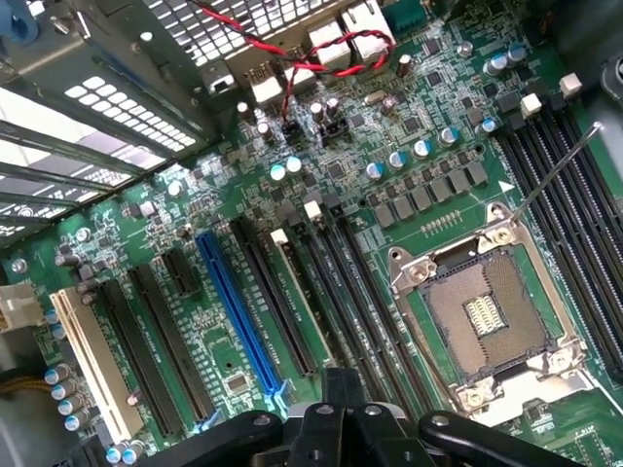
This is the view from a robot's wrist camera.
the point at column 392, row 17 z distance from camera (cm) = 19
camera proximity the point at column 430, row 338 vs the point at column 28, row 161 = point at column 28, row 161
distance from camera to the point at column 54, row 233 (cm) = 21
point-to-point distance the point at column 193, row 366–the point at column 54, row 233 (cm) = 11
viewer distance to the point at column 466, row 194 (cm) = 20
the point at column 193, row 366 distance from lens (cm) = 21
